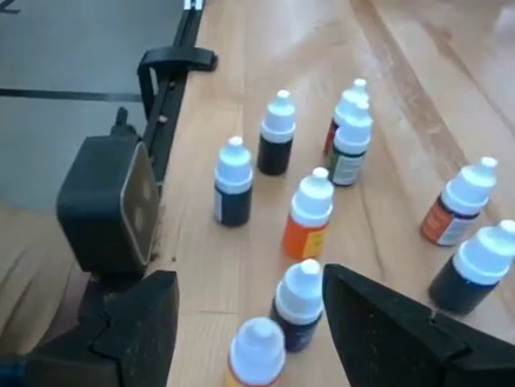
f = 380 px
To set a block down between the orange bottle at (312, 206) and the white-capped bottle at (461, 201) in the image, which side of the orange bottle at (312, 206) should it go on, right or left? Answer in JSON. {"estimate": "right"}
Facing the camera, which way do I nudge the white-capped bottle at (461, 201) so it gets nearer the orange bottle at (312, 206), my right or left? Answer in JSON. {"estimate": "right"}
